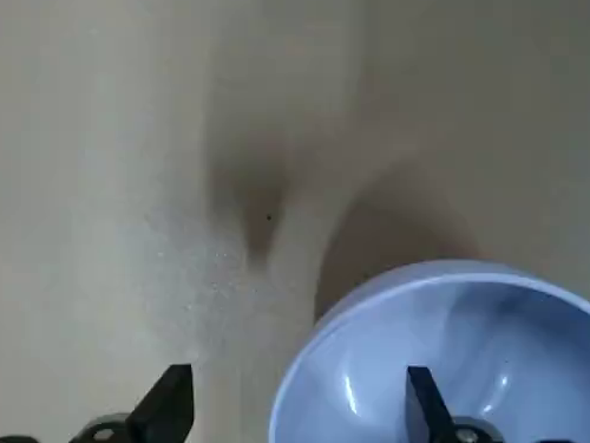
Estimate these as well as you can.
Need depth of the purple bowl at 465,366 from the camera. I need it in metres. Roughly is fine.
Approx. 0.20 m
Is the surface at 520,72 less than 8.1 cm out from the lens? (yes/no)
No
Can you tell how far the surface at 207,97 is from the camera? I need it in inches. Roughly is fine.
Approx. 8 in
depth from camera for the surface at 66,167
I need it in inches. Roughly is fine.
Approx. 8 in
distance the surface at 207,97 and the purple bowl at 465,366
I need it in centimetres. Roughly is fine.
Approx. 16 cm
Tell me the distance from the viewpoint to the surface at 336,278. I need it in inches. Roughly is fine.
Approx. 8 in
